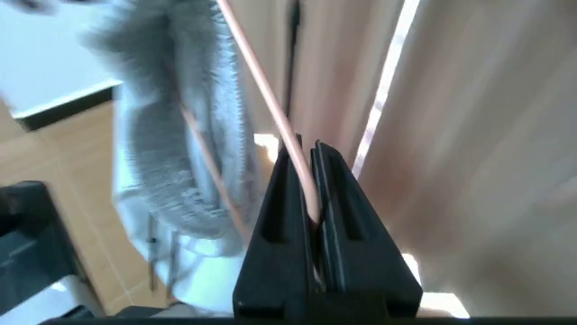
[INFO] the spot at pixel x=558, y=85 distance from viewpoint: 46.3 cm
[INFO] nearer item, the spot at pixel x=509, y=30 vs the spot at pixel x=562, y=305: The spot at pixel x=509, y=30
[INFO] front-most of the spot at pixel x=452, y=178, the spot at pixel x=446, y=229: The spot at pixel x=452, y=178
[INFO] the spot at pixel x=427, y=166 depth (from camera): 75.1 cm
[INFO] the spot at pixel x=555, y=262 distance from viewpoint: 65.9 cm
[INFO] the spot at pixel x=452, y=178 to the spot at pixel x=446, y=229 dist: 20.8 cm
